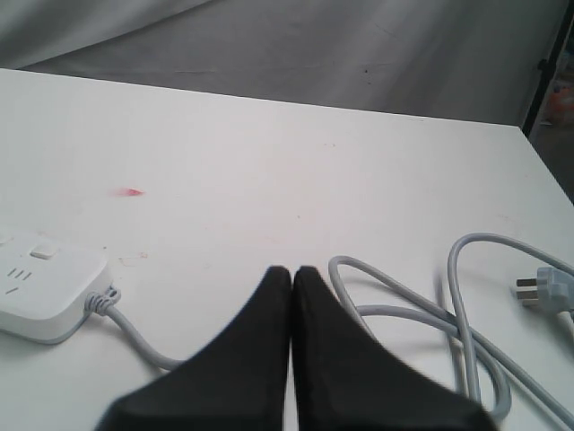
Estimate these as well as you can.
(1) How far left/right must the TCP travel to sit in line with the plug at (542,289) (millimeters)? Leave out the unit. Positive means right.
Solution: 204
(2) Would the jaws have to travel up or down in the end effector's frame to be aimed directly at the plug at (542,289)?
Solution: down
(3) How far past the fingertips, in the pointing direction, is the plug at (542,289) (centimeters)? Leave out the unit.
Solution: 20.4
